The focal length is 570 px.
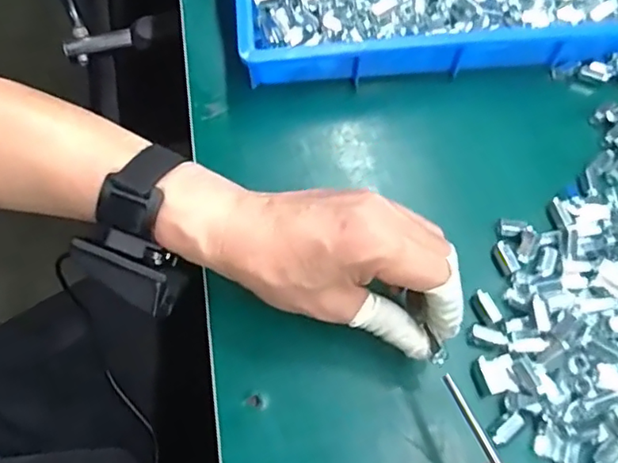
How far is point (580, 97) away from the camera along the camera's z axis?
0.453m

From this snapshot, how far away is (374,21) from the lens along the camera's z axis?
0.432 metres

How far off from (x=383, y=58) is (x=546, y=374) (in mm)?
246

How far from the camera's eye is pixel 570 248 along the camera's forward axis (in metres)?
0.386

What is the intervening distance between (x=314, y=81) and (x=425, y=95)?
0.090 metres

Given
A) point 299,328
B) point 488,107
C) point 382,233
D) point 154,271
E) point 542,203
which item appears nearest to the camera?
point 382,233

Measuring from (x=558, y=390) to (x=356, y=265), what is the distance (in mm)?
153

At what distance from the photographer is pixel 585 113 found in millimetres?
444

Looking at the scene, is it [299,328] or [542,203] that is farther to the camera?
[542,203]

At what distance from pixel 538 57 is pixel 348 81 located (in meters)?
0.155

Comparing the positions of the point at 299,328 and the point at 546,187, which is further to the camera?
the point at 546,187

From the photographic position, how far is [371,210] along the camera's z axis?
29.5cm

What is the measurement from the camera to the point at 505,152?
433 millimetres

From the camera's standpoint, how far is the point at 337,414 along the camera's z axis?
0.353m

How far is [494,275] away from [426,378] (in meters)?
0.085

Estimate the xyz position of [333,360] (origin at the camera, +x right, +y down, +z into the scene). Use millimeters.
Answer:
(15, 79, 365)

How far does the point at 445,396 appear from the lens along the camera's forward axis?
1.150 feet

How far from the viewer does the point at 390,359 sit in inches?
14.33

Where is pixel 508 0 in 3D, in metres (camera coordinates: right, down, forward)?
(0.161, -0.187, 0.443)

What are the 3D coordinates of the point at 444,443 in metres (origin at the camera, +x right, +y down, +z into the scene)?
(0.077, 0.119, 0.341)

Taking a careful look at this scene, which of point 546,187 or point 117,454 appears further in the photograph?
point 117,454

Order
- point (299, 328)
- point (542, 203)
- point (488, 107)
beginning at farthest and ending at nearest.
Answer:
point (488, 107)
point (542, 203)
point (299, 328)

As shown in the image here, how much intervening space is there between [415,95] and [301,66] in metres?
0.097
